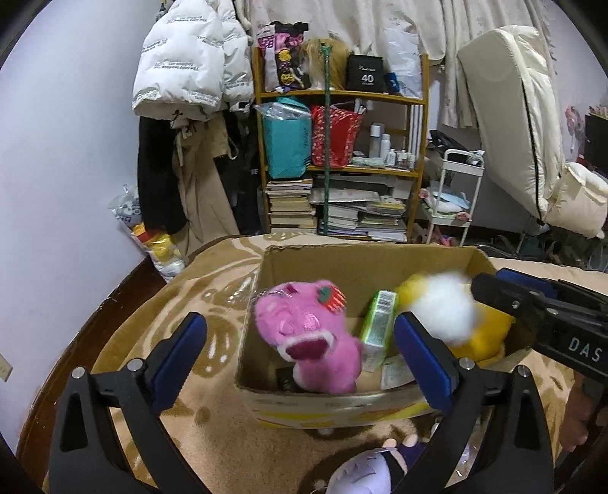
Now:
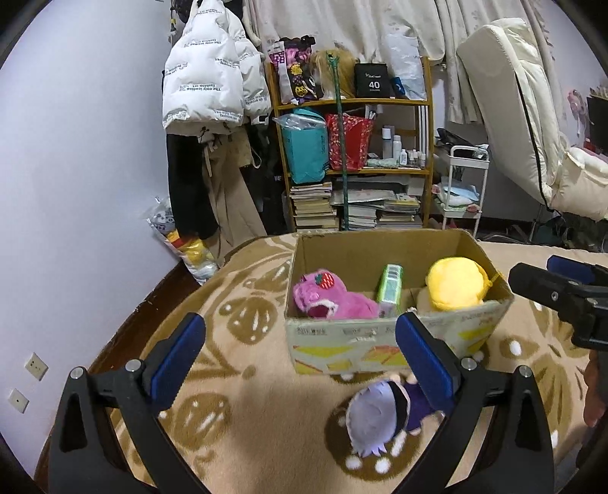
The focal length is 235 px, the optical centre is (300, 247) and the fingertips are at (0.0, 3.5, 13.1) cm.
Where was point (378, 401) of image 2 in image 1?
[369, 483]
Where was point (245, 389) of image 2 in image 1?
[197, 435]
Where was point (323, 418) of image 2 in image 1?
[295, 478]
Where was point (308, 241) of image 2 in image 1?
[277, 254]
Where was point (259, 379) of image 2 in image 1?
[214, 425]
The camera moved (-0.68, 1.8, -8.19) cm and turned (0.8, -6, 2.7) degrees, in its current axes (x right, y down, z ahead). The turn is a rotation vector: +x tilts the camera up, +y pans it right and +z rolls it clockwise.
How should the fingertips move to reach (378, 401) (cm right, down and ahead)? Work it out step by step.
In image 1: (369, 483)
Lens distortion: too large to triangulate
Depth ~ 16.8 cm
Right of the camera ~ 6.9 cm
Down from the camera ~ 13.6 cm
Offset = (right, down, depth) - fingertips = (6.9, 13.6, 16.8) - (0.0, 3.5, 13.1) = (6.9, 10.1, 3.7) cm
Between the fingers? no
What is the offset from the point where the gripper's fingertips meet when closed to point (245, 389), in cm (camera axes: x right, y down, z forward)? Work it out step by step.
In image 1: (197, 435)
Lens distortion: too large to triangulate
Depth ~ 24.7 cm
Right of the camera ~ -6.8 cm
Down from the camera ~ 17.6 cm
Offset = (right, down, depth) - fingertips = (-6.8, 17.6, 24.7) - (0.0, 3.5, 13.1) = (-6.8, 14.1, 11.6) cm
Between the fingers? no
